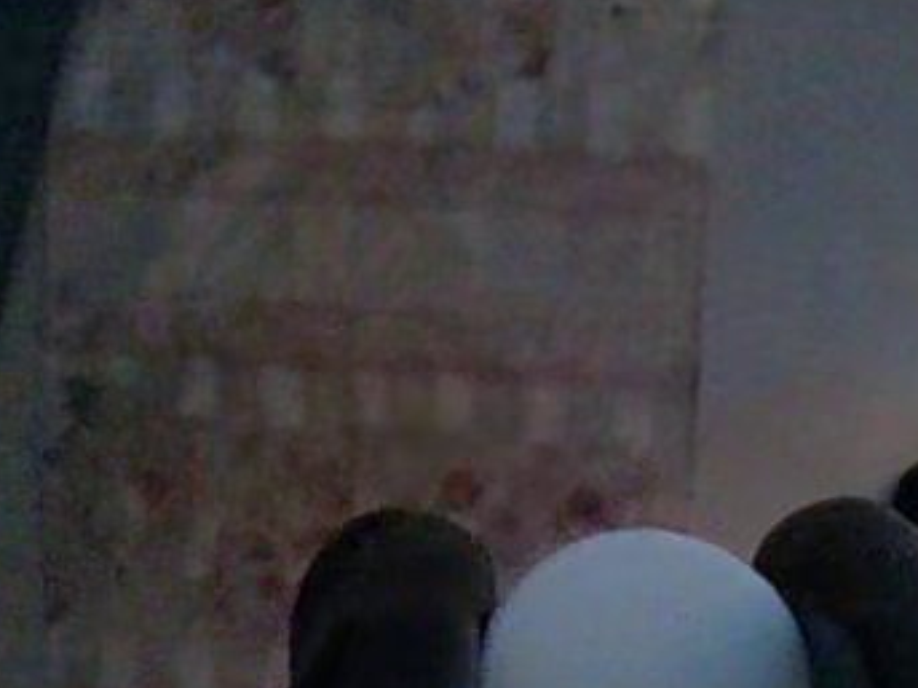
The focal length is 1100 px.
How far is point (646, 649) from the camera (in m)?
0.09
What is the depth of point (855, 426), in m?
0.62
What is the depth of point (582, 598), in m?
0.09
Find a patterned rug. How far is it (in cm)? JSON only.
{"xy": [376, 239], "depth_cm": 64.4}
